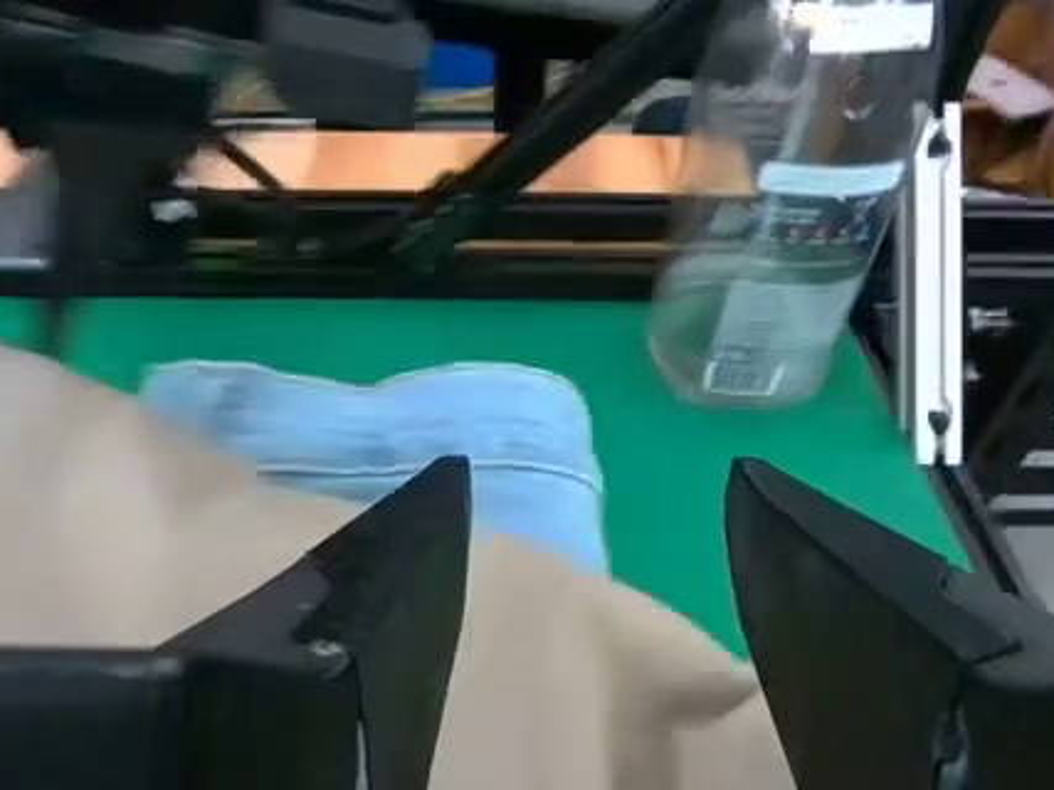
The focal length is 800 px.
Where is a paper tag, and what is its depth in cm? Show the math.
Location: (884, 25)
Edges: (810, 28), (934, 28)
Apparent span = 934 - 810 = 124 px
True span ≈ 3.7 cm
Depth = focal length · true span / apparent span = 800 · 3.7 / 124 = 23.9 cm
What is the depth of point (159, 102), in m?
0.158
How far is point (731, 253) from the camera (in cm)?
30.6
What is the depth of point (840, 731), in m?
0.074
